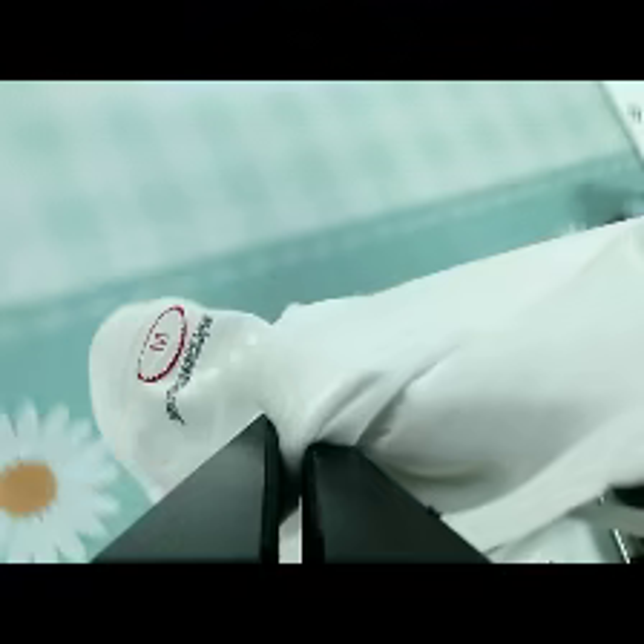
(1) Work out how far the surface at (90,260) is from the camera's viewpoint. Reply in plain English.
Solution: It's roughly 51.1 centimeters from the lens.
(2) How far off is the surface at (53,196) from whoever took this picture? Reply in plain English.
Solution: Roughly 51.4 centimeters.
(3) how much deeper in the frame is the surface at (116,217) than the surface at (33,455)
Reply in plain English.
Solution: The surface at (116,217) is farther by 8.2 centimeters.
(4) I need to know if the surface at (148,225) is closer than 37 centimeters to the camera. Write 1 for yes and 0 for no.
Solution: 0
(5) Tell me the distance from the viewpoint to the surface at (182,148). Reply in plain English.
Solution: Approximately 57.0 centimeters.
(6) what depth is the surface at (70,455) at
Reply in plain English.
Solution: Maybe 45.9 centimeters.
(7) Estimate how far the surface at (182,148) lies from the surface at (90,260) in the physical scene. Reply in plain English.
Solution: I get 12.9 centimeters.
